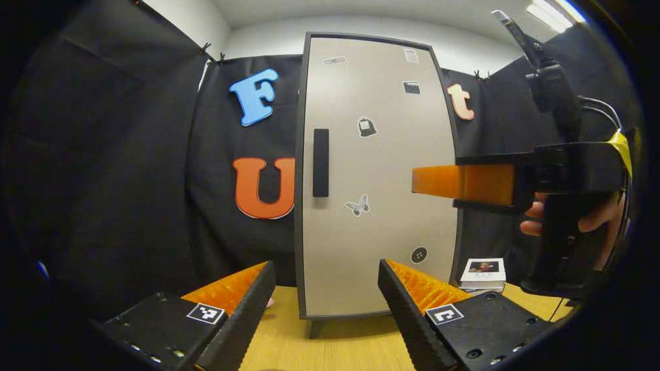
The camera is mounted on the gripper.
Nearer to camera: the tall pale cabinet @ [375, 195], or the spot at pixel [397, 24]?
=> tall pale cabinet @ [375, 195]
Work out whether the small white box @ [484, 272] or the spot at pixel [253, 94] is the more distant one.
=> spot at pixel [253, 94]
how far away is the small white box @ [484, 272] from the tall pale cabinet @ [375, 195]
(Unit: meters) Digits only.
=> 0.497
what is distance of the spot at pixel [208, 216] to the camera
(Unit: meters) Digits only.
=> 0.858
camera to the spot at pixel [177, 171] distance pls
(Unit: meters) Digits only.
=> 0.781
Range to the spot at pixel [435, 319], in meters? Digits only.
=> 0.066
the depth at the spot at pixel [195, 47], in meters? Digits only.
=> 0.725
